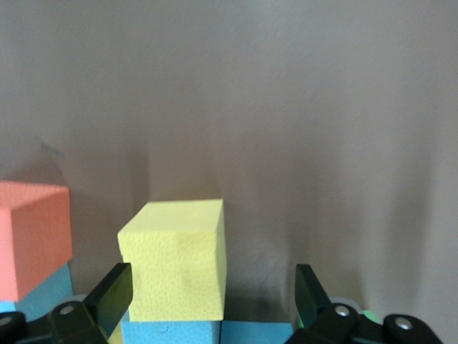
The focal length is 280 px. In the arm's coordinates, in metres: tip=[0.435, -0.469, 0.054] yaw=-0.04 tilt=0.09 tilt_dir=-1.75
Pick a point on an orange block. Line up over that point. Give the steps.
Orange block: at (31, 247)
Going straight down, the gripper lands at: (213, 280)
Gap right in the image ≈ -0.124 m
Gap up in the image ≈ 0.012 m
Image right, in the arm's axes = (cos(yaw), sin(yaw)) = (cos(-0.04), sin(-0.04)) = (0.999, -0.040)
Image up, in the arm's axes = (-sin(yaw), cos(yaw)) = (0.040, 0.999)
Move = gap right × image right + gap up × image up = -0.124 × (0.999, -0.040) + 0.012 × (0.040, 0.999) = (-0.123, 0.017) m
Goal = tip + move = (0.435, -0.469) + (-0.123, 0.017) = (0.312, -0.452) m
Length of the move = √((-0.123)² + 0.017²) = 0.124 m
Lined up to begin with (within 0.02 m)? 0.124 ≥ 0.02, so no
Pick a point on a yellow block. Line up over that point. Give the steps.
Yellow block: at (174, 258)
Going straight down, the gripper lands at: (213, 280)
Gap right in the image ≈ -0.022 m
Gap up in the image ≈ 0.015 m
Image right, in the arm's axes = (cos(yaw), sin(yaw)) = (cos(-0.04), sin(-0.04)) = (0.999, -0.040)
Image up, in the arm's axes = (-sin(yaw), cos(yaw)) = (0.040, 0.999)
Move = gap right × image right + gap up × image up = -0.022 × (0.999, -0.040) + 0.015 × (0.040, 0.999) = (-0.021, 0.016) m
Goal = tip + move = (0.435, -0.469) + (-0.021, 0.016) = (0.414, -0.453) m
Length of the move = √((-0.021)² + 0.016²) = 0.026 m
Lined up to begin with (within 0.02 m)? 0.026 ≥ 0.02, so no
